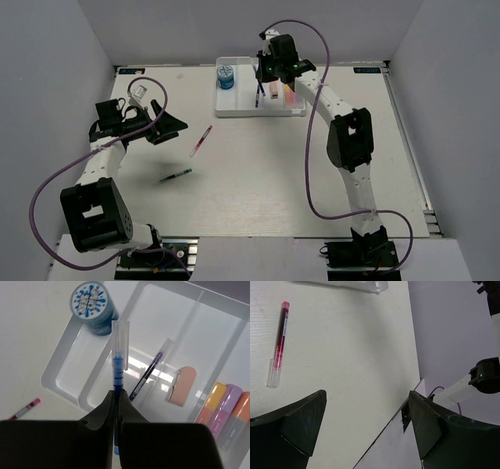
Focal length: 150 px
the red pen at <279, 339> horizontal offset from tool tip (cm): left by 14
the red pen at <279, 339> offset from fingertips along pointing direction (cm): 12
